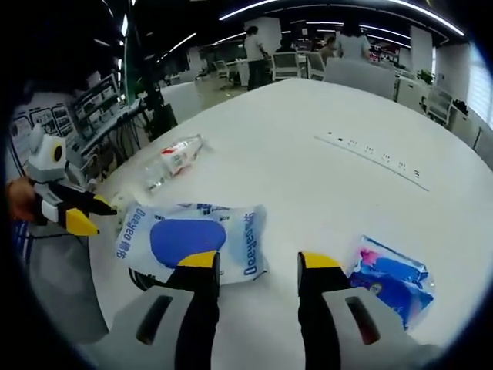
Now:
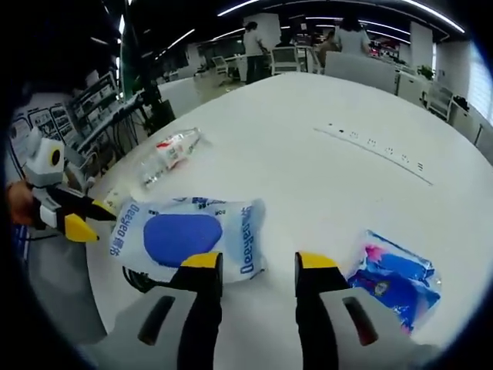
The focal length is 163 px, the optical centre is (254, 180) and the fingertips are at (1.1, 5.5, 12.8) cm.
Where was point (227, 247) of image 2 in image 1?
[231, 251]
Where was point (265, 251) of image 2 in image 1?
[267, 254]
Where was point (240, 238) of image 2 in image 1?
[243, 242]
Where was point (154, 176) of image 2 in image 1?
[158, 181]
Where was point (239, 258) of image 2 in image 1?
[242, 261]
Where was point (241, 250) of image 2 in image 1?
[244, 254]
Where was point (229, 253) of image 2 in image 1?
[232, 256]
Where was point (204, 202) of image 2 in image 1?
[208, 208]
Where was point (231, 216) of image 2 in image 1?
[234, 221]
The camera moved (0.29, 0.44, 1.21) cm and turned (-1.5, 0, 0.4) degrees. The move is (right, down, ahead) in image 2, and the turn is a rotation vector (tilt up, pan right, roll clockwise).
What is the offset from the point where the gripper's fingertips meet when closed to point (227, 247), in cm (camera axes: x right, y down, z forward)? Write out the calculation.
In image 1: (231, 251)
Lens distortion: small
With the camera's turn undone = (231, 251) rotated by (1.5, 0, -0.4) degrees = (232, 246)
Disparity in x = 232 − 227 = 5 px, too small to triangulate
Depth by eye ≈ 16.1 cm
Right of the camera ≈ -2.9 cm
Down from the camera ≈ 7.1 cm
Offset = (right, down, depth) − fingertips = (-2.9, 7.1, 16.1) − (1.1, 5.5, 12.8) = (-4.0, 1.6, 3.3) cm
Between the fingers? no
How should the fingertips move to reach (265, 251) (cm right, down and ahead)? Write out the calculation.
In image 1: (267, 254)
Lens distortion: small
With the camera's turn undone = (267, 254) rotated by (1.5, 0, -0.4) degrees = (267, 249)
Disparity in x = 267 − 265 = 2 px, too small to triangulate
Depth by eye ≈ 16.9 cm
Right of the camera ≈ 1.2 cm
Down from the camera ≈ 7.9 cm
Offset = (right, down, depth) − fingertips = (1.2, 7.9, 16.9) − (1.1, 5.5, 12.8) = (0.1, 2.4, 4.1) cm
Between the fingers? no
